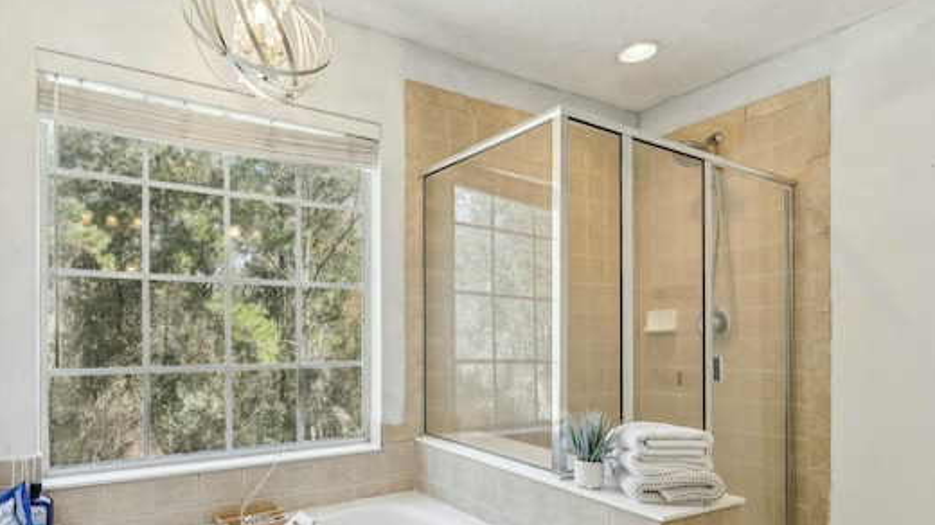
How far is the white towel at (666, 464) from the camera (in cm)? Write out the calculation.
Edges: (607, 460), (712, 471)
True size ≈ 31.8 cm
Apparent size = √((712 − 607)² + (471 − 460)²) = 106 px
Focal length ≈ 540 px
Distance = focal length × true size ÷ apparent size = 540 × 31.8 ÷ 106 = 162.0 cm
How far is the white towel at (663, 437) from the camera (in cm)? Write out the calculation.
Edges: (613, 437), (712, 437)
True size ≈ 30.6 cm
Apparent size = 712 − 613 = 99 px
Distance = focal length × true size ÷ apparent size = 540 × 30.6 ÷ 99 = 166.9 cm
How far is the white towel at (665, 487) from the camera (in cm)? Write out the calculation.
Edges: (618, 487), (725, 487)
True size ≈ 31.2 cm
Apparent size = 725 − 618 = 107 px
Distance = focal length × true size ÷ apparent size = 540 × 31.2 ÷ 107 = 157.5 cm
